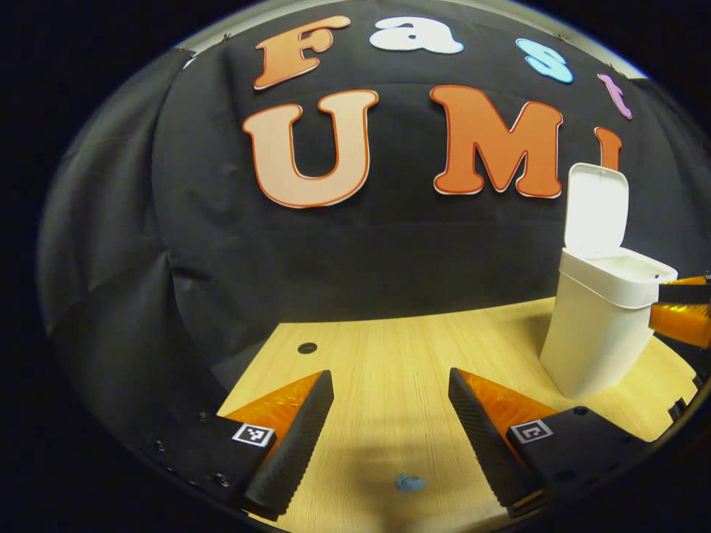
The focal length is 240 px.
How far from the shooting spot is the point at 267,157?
46.3 centimetres

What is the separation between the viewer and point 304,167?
466 millimetres

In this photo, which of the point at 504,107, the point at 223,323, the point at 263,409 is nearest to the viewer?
the point at 263,409

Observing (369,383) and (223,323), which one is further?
(223,323)

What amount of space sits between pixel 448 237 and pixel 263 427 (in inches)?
20.24

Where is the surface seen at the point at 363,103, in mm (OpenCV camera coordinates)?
(1, -393, 390)

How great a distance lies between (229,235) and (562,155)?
0.87 m

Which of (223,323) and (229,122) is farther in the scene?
(223,323)

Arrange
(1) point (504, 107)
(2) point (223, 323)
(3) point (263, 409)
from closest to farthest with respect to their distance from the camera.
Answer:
(3) point (263, 409)
(1) point (504, 107)
(2) point (223, 323)

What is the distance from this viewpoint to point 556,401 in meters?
0.24

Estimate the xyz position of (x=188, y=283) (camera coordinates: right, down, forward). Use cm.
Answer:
(-46.8, 4.9, 53.7)

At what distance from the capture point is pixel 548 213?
0.42 m

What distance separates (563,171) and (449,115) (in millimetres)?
321

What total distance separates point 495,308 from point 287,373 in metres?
0.59

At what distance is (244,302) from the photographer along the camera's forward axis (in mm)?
619

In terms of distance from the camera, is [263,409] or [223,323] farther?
[223,323]

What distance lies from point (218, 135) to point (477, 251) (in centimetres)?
73.6

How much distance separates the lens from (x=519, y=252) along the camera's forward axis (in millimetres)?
494

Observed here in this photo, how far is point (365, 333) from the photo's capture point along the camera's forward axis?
0.60m

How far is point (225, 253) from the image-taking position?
21.94 inches

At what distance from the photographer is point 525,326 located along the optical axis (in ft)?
1.61

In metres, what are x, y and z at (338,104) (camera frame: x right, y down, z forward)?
(-0.053, -0.394, 0.397)

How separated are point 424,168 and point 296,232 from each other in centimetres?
32.2
